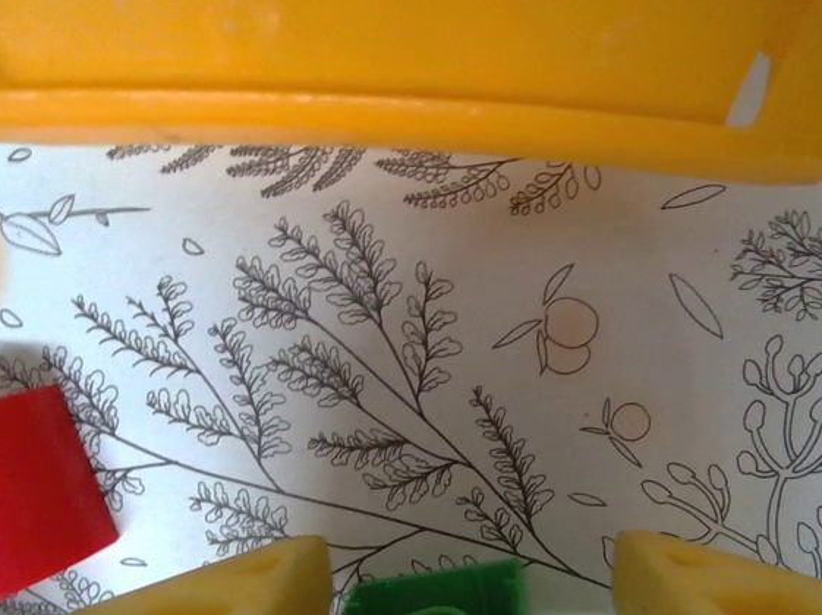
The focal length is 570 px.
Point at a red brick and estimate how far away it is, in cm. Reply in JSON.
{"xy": [37, 491], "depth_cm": 9.7}
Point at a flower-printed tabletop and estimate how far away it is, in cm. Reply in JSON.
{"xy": [434, 359], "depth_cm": 10.1}
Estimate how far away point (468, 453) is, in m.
0.10
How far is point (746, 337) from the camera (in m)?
0.10
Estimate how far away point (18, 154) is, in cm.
10.3
